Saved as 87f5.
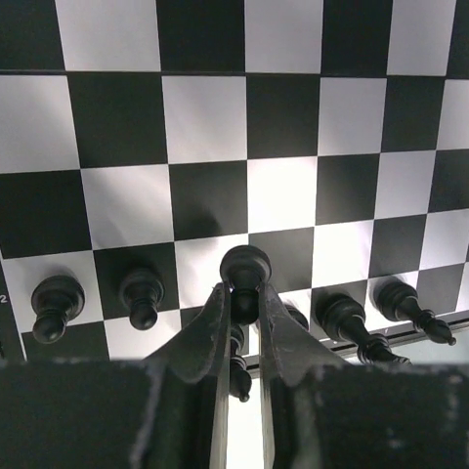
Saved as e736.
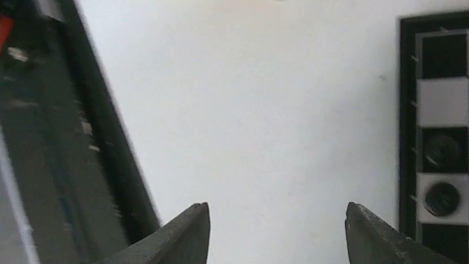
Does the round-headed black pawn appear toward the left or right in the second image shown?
right
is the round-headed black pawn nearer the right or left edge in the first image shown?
left
